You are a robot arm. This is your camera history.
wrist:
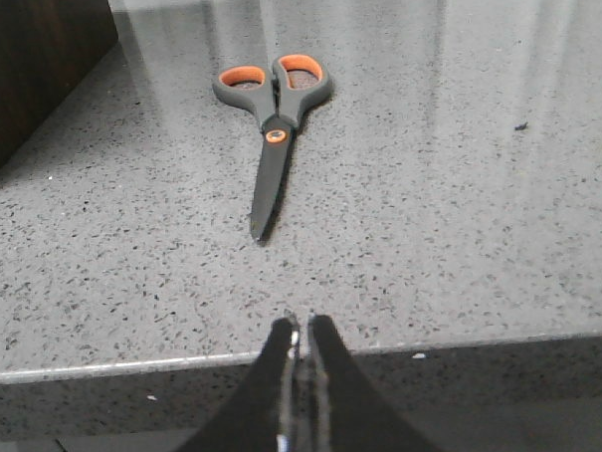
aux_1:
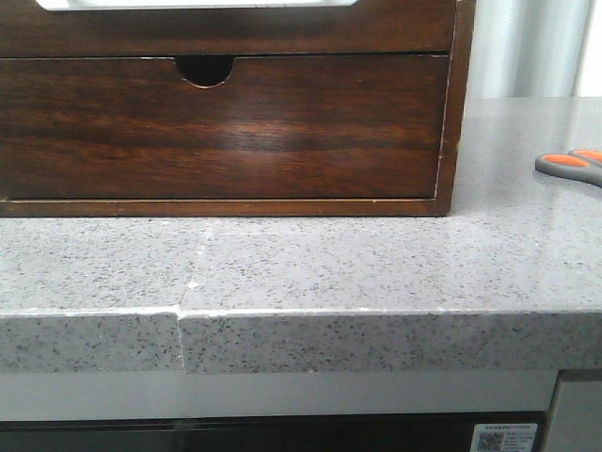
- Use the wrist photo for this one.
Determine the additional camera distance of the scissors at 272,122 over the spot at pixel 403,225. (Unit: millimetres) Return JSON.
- {"result_mm": 70}
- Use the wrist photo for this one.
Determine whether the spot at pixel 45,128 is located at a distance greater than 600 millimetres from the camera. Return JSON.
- {"result": false}
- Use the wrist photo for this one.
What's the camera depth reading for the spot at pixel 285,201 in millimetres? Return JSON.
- {"result_mm": 230}
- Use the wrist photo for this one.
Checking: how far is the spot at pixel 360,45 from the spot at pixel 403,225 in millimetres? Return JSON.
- {"result_mm": 233}
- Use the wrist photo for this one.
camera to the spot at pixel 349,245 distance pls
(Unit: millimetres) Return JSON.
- {"result_mm": 202}
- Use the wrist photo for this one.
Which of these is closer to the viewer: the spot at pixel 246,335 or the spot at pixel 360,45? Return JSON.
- {"result": "spot at pixel 246,335"}
